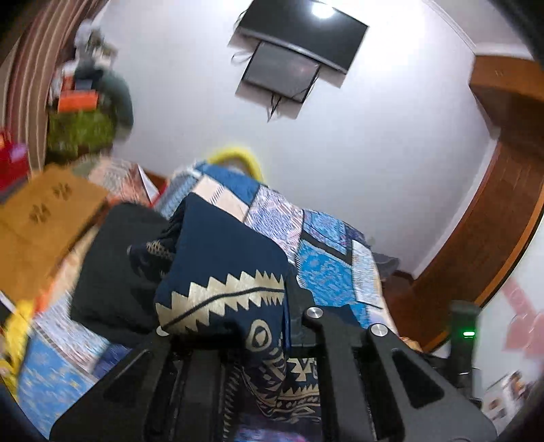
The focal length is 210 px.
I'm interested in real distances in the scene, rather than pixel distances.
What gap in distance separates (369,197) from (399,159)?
0.388 metres

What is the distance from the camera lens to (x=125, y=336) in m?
0.201

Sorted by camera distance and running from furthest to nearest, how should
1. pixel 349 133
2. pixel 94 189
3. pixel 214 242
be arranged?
pixel 349 133 > pixel 94 189 > pixel 214 242

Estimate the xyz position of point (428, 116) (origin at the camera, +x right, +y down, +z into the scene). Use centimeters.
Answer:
(119.5, -78.8, 110.7)

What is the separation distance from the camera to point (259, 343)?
6.3cm

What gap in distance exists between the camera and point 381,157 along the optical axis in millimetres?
1304

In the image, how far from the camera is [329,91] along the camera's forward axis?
1.090m

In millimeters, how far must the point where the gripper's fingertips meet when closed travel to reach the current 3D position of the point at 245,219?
467

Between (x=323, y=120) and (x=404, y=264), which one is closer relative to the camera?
(x=323, y=120)

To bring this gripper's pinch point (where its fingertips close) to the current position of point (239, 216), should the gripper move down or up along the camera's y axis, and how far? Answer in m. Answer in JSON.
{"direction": "up", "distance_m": 0.043}

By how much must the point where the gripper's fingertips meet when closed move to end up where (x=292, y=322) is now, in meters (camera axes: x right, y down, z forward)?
(0.008, 0.006, -0.055)

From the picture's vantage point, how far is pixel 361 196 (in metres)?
1.464

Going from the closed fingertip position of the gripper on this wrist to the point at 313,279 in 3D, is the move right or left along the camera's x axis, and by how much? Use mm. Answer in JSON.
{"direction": "right", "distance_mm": 112}

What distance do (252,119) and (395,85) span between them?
3.397ft

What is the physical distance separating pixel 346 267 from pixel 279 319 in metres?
0.631

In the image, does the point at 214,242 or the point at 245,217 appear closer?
the point at 214,242

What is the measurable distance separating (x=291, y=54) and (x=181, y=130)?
842 millimetres

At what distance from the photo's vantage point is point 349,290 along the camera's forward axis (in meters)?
0.573

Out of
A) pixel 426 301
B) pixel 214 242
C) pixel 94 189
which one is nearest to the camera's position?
pixel 214 242

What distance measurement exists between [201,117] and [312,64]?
761 mm

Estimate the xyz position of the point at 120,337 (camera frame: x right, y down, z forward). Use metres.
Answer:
(-0.210, 0.164, 0.198)

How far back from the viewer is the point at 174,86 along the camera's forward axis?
41.01 inches

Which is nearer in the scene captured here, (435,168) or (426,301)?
(435,168)

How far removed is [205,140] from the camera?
1.253 meters

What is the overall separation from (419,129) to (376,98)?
0.442m

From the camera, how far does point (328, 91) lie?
1.089 m

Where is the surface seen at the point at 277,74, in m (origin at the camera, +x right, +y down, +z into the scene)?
(0.033, -0.827, 0.981)
